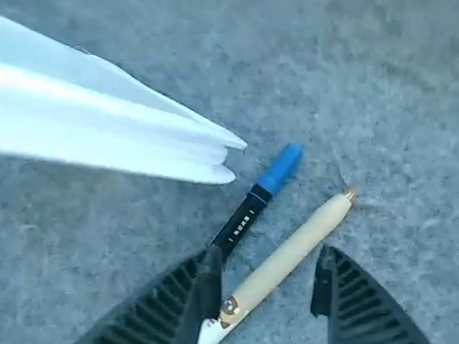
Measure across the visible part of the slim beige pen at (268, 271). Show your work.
True span ≈ 1.0 cm
Endpoints: (261, 265), (279, 282)
Span in pixels = √((279 - 261)² + (282 - 265)²) = 25 px
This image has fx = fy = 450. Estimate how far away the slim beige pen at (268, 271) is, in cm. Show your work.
Depth = focal length × true span / span in pixels = 450 × 1.0 / 25 = 18.0 cm
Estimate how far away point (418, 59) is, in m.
0.216
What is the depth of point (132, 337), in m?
0.092
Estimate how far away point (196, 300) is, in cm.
11.3
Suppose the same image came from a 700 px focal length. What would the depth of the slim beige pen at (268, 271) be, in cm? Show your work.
Depth = focal length × true span / span in pixels = 700 × 1.0 / 25 = 28.0 cm
